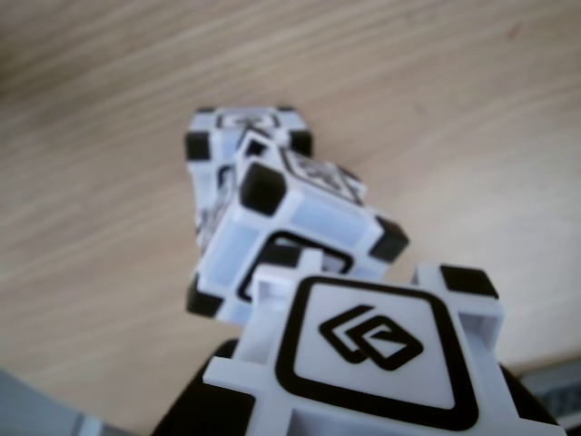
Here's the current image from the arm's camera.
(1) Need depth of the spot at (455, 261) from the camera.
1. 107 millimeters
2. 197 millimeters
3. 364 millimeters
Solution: 2. 197 millimeters
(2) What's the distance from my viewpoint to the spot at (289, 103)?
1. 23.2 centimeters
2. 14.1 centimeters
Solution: 2. 14.1 centimeters
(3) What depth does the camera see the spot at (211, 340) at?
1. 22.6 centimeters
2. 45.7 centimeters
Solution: 1. 22.6 centimeters
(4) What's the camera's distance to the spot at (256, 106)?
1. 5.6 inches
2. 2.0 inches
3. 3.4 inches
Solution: 1. 5.6 inches
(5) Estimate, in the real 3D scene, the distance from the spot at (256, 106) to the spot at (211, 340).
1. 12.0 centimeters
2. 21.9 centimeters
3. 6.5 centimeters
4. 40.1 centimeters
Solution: 2. 21.9 centimeters
